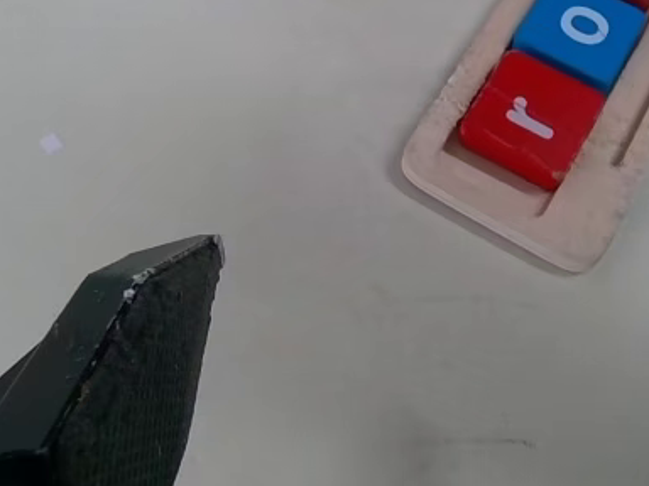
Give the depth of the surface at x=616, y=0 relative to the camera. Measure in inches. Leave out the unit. 7.5
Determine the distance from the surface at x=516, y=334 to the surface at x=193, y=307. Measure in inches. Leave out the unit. 3.9
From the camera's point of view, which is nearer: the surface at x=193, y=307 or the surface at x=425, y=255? surface at x=193, y=307
